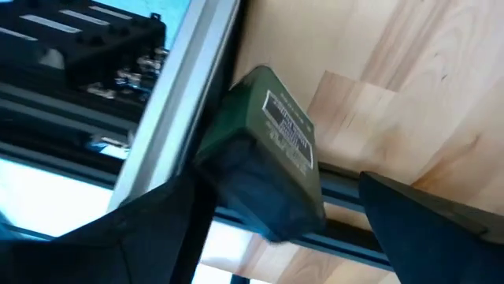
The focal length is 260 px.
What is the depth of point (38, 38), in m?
0.196
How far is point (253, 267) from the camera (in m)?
0.272
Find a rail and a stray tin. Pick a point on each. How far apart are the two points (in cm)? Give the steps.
Rail: at (181, 95), depth ≈ 10.4 cm
Stray tin: at (268, 150), depth ≈ 9.9 cm
Gap across the image ≈ 4.1 cm
Depth gap = 10.4 - 9.9 = 0.5 cm
Straight-line distance = sqrt(gap across the image^2 + depth gap^2) = sqrt(4.1^2 + 0.5^2) = 4.1 cm
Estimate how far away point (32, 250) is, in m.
0.036
